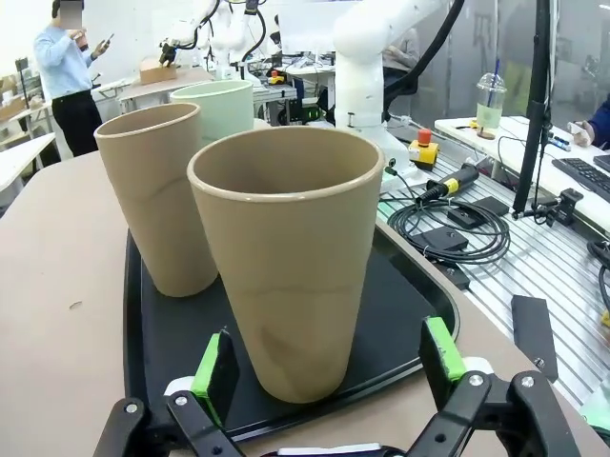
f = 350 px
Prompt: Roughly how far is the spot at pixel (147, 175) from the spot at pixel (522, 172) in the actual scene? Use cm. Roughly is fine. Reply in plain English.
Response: Close to 55 cm.

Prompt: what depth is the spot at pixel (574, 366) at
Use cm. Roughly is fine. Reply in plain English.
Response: I'd estimate 34 cm.

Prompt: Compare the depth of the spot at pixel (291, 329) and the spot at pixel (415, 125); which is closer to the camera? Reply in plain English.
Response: Looks like the spot at pixel (291, 329).

